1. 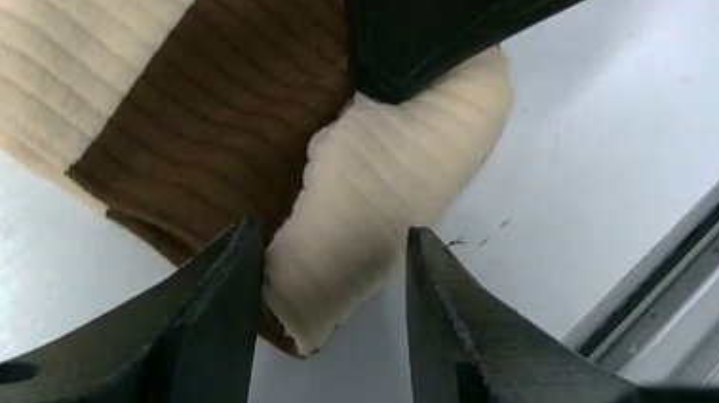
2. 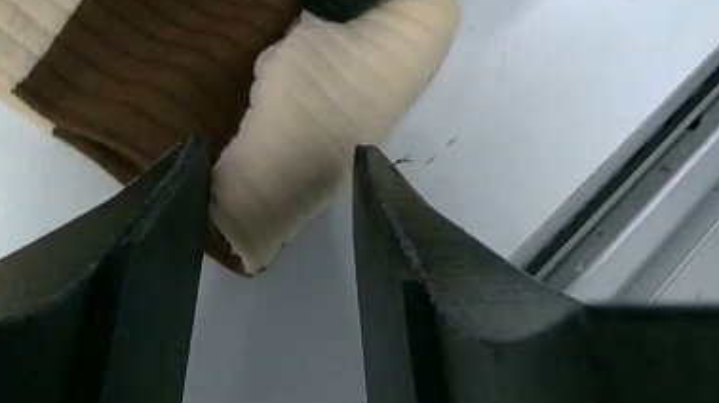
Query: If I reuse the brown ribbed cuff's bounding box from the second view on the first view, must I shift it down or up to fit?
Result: down
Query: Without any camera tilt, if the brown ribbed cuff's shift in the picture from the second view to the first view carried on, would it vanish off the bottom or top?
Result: bottom
